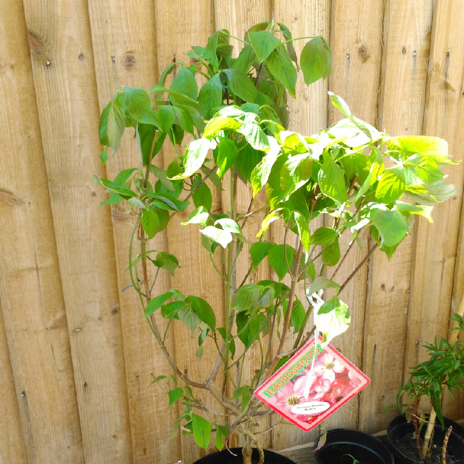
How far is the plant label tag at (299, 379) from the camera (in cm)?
97.1
